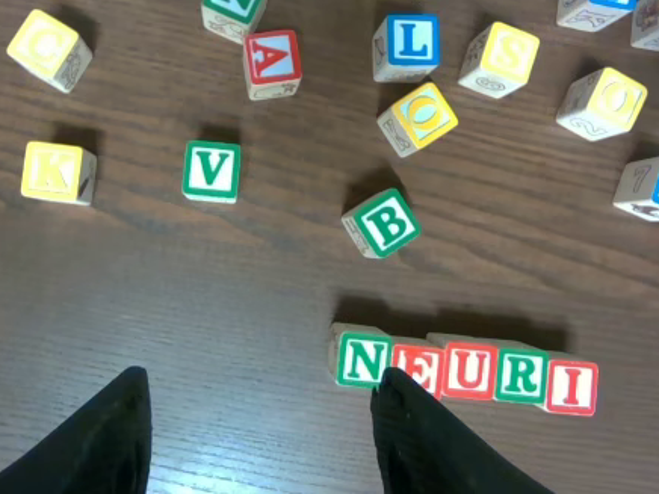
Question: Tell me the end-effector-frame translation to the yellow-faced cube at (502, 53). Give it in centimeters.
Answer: right 14.1 centimeters, up 3.6 centimeters, forward 22.6 centimeters

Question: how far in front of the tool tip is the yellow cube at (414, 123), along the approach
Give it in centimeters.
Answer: 20.3 centimeters

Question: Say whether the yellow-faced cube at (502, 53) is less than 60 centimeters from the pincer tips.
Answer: yep

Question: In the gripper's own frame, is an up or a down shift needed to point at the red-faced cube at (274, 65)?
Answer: up

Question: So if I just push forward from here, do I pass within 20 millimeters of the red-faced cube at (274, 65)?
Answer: nope

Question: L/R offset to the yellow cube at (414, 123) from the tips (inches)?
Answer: right 3.5 inches

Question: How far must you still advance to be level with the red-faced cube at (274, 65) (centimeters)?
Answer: 21.3 centimeters

